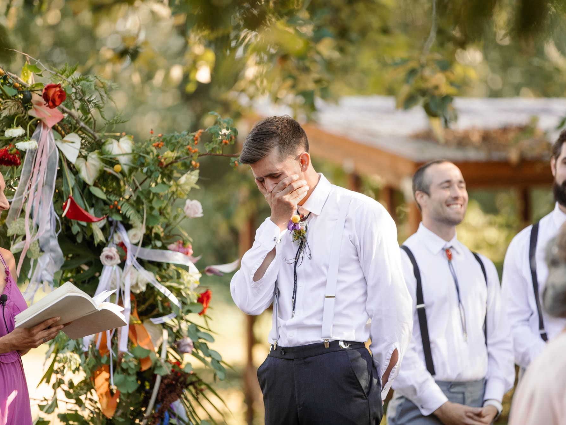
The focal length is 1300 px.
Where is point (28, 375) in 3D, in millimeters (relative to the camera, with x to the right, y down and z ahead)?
(-4701, 3001, 24017)

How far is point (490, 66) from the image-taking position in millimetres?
34339

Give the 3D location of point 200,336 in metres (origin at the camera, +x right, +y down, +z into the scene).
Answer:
(-0.45, 0.69, 7.19)

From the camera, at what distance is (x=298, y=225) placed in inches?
215

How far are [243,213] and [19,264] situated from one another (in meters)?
15.5

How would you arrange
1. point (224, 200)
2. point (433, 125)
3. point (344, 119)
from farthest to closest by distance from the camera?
point (224, 200)
point (344, 119)
point (433, 125)

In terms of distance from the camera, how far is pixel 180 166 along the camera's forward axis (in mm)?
7109

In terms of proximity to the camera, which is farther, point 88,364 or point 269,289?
point 88,364

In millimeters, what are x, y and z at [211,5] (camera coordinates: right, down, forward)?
(-231, -671, 4224)

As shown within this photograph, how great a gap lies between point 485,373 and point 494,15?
3.21 metres

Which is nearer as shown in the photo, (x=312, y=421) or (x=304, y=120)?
(x=312, y=421)

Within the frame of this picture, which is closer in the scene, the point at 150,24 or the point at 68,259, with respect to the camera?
the point at 68,259

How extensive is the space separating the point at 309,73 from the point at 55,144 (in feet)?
21.8

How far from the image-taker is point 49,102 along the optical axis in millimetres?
6211

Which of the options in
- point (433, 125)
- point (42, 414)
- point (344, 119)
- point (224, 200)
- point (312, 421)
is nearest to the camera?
point (312, 421)

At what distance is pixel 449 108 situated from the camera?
1118cm

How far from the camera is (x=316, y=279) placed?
543 centimetres

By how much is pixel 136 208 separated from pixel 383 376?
1.97 metres

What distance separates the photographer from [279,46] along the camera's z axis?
211 inches

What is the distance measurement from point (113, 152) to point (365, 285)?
1.88m

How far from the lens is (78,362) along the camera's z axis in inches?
259

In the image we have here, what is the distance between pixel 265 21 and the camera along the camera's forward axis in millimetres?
4458

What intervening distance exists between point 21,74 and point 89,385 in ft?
5.43
